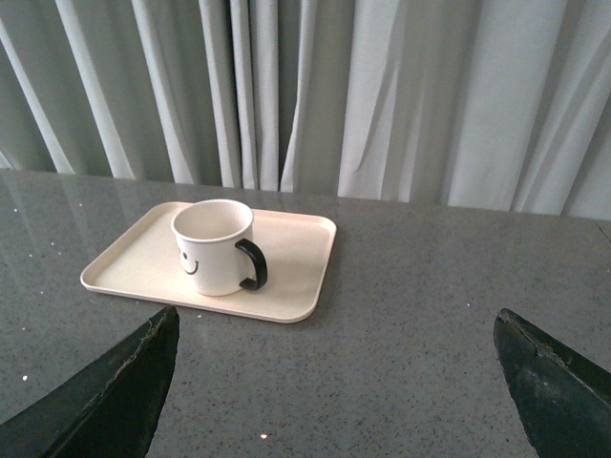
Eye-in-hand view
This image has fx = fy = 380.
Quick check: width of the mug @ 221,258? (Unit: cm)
Maybe 8 cm.

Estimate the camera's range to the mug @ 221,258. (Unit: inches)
Close to 16 in.

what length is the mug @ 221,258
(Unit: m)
About 0.12 m.

